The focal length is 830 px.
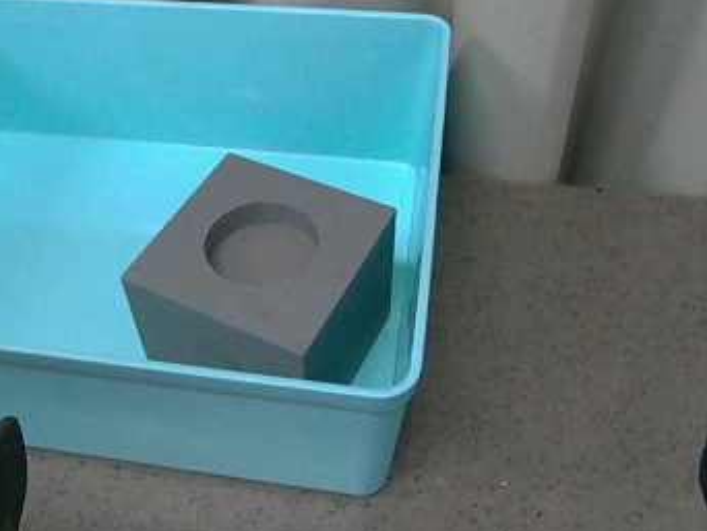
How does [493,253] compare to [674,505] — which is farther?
[493,253]

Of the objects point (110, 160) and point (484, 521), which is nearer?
point (484, 521)

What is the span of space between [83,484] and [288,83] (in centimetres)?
24.9

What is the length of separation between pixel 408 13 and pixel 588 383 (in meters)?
0.211

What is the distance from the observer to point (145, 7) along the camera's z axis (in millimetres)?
452

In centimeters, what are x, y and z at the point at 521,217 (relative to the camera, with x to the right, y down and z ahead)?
(9.5, -2.7, 48.2)

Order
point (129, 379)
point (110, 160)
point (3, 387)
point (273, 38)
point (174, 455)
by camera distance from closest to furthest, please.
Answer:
point (129, 379) < point (3, 387) < point (174, 455) < point (273, 38) < point (110, 160)

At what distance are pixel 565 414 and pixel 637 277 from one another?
9.9cm

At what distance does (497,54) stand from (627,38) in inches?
2.96

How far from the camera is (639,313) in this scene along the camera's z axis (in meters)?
0.436

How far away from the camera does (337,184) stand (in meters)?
0.498

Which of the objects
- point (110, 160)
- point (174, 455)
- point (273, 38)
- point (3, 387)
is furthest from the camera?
point (110, 160)

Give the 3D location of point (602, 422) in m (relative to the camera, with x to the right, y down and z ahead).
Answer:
(0.115, 0.073, 0.394)

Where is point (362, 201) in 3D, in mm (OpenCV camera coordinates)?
(4, -29, 374)

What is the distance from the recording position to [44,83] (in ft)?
1.634

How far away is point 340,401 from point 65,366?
104 mm

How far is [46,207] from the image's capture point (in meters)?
0.486

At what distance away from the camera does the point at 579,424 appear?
0.393 meters

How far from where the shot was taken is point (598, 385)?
408mm

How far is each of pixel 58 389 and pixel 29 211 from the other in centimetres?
19.9

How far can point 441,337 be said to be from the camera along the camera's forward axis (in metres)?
0.426

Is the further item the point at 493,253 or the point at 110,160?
the point at 110,160

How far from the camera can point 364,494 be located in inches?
14.25
